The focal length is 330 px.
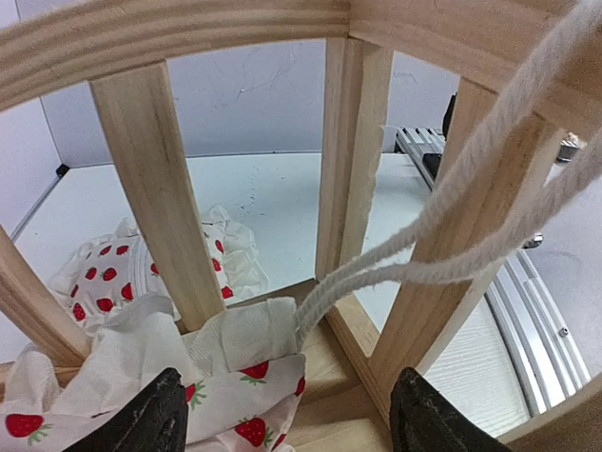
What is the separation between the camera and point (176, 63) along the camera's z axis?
0.503 meters

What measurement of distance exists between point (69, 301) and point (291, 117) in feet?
1.563

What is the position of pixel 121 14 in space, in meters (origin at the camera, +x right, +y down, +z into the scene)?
(-0.047, -0.056, 0.064)

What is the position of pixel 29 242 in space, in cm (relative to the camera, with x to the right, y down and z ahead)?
(-44.6, 2.9, 40.3)

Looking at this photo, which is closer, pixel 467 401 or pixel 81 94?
pixel 467 401

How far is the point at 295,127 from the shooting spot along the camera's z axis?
1.963 ft

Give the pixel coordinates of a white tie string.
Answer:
(417,272)

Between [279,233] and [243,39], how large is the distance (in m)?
0.347

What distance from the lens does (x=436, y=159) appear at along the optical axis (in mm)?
536

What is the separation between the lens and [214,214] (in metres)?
0.406

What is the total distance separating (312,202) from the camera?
18.75 inches

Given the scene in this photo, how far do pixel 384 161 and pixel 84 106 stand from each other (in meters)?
0.611

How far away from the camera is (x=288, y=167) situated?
547 millimetres

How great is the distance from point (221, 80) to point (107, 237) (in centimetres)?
33.7

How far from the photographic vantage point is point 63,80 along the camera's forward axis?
67 millimetres

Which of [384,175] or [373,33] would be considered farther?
[384,175]

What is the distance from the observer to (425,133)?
0.621 m
